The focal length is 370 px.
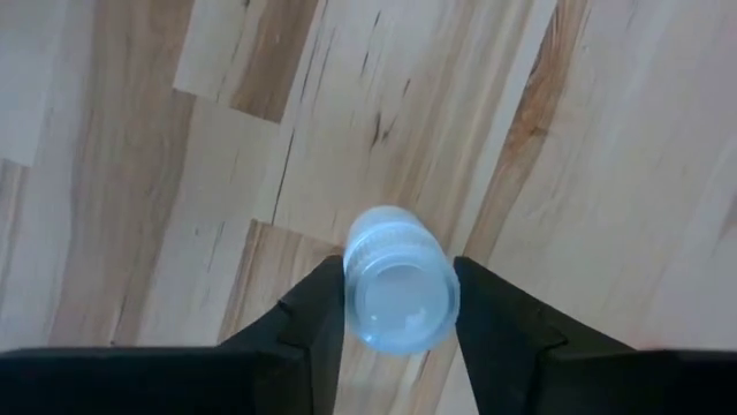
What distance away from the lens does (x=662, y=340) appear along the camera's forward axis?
172mm

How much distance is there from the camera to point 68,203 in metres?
0.153

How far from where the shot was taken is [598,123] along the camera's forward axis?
0.504 ft

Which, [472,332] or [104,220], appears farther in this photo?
[104,220]

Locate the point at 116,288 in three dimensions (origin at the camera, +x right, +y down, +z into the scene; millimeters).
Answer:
(-110, 34, 160)

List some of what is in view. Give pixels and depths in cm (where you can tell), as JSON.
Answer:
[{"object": "cap", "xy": [396, 311], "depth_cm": 9.3}, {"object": "small clear bottle", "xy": [395, 287]}]

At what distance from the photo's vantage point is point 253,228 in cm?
15.7

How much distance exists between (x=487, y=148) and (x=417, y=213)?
0.040 metres

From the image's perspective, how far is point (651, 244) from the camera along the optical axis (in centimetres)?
16.4

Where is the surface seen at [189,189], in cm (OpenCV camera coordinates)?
(-7.5, -0.9, 15.4)

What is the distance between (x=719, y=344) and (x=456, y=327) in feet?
0.536

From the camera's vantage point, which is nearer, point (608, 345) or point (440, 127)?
point (608, 345)

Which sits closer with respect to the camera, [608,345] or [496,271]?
[608,345]

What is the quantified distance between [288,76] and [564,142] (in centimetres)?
11.6

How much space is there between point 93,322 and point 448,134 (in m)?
0.174

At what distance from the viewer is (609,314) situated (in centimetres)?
16.9

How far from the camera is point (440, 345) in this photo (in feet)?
0.555

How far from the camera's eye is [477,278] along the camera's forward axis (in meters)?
0.089
